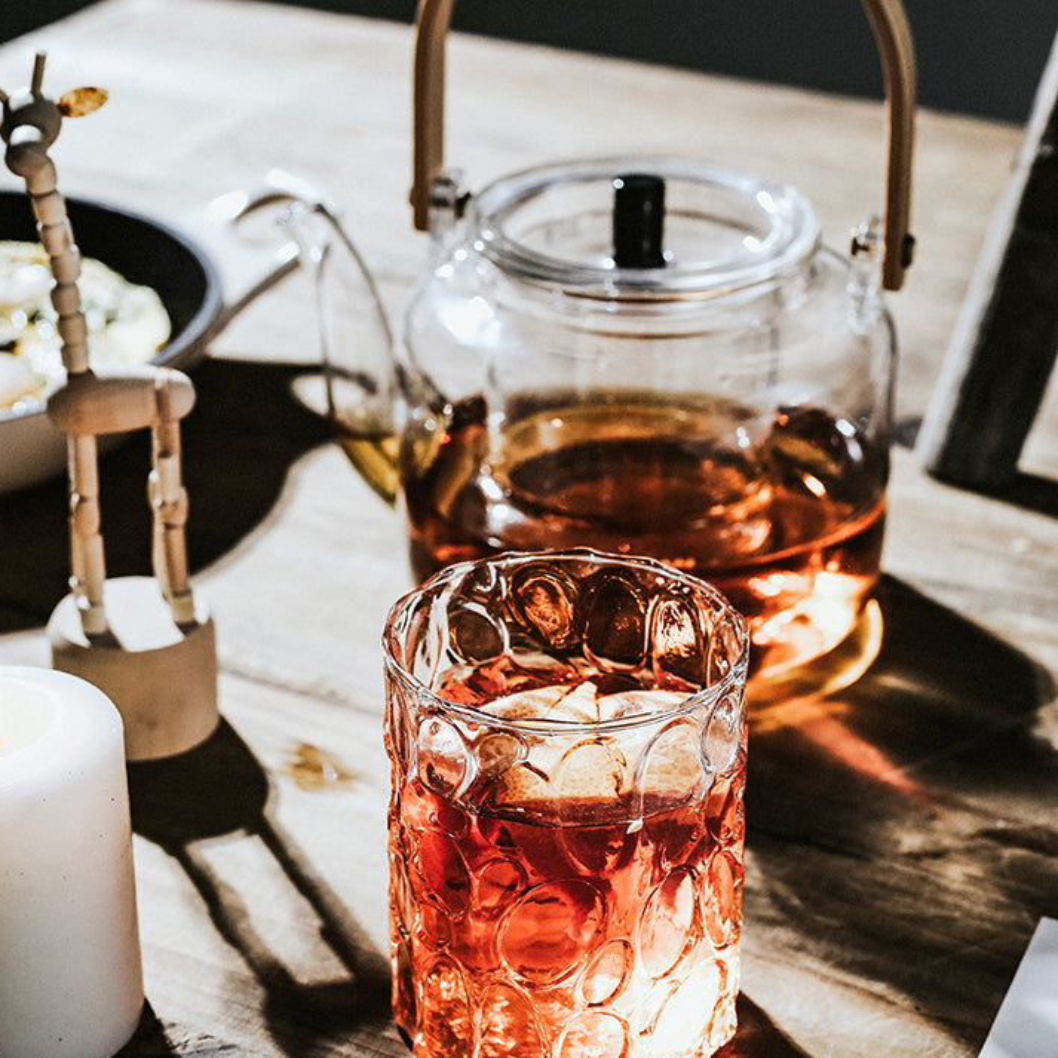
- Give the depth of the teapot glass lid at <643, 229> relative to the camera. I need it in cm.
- Around 62.5 centimeters.
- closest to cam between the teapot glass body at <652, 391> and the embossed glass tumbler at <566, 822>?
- Looks like the embossed glass tumbler.
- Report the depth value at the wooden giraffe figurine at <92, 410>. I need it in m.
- 0.570 meters, roughly.
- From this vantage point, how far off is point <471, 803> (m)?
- That's 0.502 meters.
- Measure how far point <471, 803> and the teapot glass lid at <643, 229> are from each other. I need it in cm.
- Straight line: 19.1 centimeters.
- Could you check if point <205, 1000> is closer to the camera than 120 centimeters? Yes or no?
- yes
